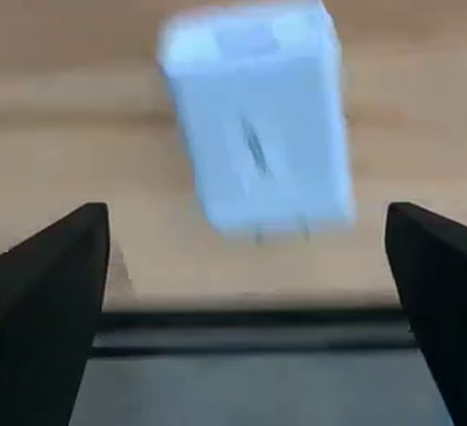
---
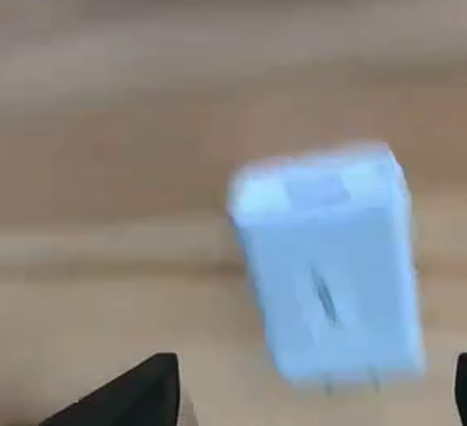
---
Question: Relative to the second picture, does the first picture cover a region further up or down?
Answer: down

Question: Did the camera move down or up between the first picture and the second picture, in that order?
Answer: up

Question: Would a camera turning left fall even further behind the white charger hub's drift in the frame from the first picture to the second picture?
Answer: yes

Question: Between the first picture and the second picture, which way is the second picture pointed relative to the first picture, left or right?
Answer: left

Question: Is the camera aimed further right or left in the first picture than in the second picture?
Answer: right

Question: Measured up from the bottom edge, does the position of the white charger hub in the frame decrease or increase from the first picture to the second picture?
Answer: decrease

